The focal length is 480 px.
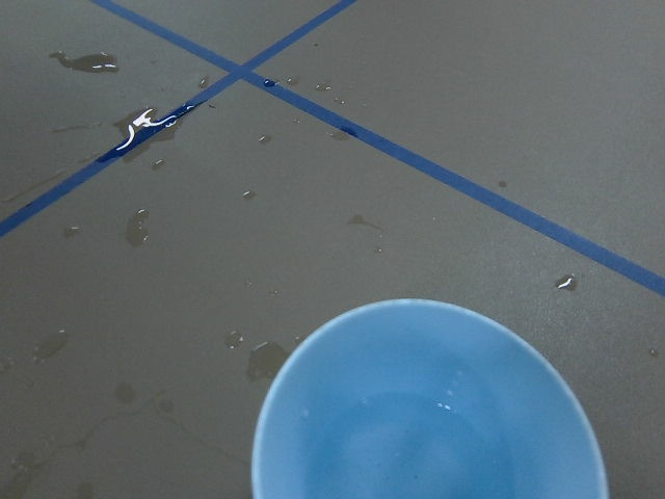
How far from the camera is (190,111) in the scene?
308mm

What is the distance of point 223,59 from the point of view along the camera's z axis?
339 mm

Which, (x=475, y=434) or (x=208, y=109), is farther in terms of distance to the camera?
(x=208, y=109)

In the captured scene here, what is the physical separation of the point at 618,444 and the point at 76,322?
9.30 inches

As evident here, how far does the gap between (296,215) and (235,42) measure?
173mm

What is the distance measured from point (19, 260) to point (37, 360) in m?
0.061

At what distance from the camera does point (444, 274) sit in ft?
0.760

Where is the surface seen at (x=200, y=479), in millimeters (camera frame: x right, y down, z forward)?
(-50, 88, 182)

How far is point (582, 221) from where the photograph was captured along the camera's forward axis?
0.248 metres

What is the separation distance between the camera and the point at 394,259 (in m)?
0.238

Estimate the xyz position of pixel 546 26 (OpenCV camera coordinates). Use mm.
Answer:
(157, -163, 352)

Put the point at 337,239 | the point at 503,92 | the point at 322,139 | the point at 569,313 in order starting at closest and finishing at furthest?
the point at 569,313, the point at 337,239, the point at 322,139, the point at 503,92

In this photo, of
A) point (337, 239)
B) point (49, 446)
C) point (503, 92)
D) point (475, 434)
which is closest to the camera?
point (475, 434)

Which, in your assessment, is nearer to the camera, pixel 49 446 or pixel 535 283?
pixel 49 446

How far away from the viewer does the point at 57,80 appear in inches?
13.02

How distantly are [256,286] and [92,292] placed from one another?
0.079 m

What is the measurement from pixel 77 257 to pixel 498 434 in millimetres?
211

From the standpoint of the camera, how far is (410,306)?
0.131 m

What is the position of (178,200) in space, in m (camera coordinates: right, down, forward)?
(-0.085, -0.026, 0.264)

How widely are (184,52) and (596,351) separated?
321 mm

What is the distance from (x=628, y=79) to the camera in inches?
12.34

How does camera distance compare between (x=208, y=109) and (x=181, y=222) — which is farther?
(x=208, y=109)

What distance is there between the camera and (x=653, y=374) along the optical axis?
20.0 centimetres
